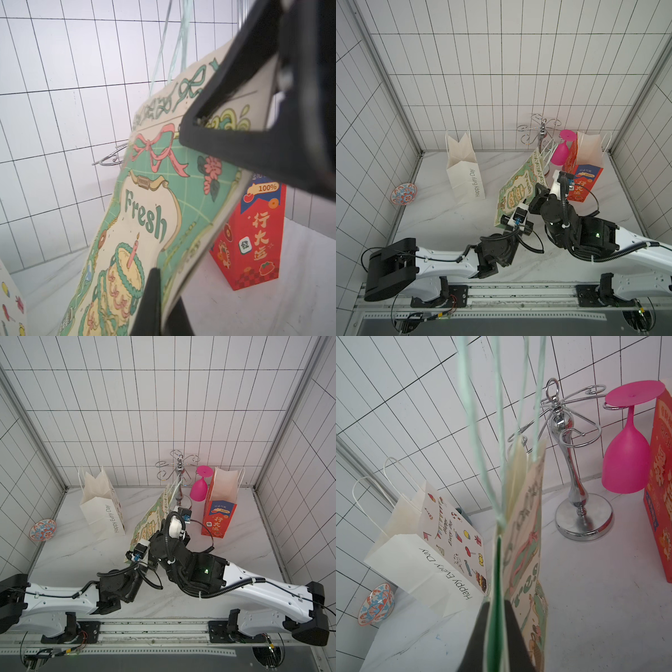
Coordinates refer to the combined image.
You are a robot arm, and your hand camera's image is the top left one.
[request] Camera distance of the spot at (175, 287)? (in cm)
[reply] 6.8 centimeters
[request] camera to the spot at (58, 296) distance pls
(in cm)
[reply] 36.2 centimeters
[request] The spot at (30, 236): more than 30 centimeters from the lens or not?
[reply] yes
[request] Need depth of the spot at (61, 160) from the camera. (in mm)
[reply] 542 millimeters
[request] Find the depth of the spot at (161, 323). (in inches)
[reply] 2.4 inches
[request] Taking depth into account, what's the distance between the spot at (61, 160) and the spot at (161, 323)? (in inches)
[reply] 22.8 inches
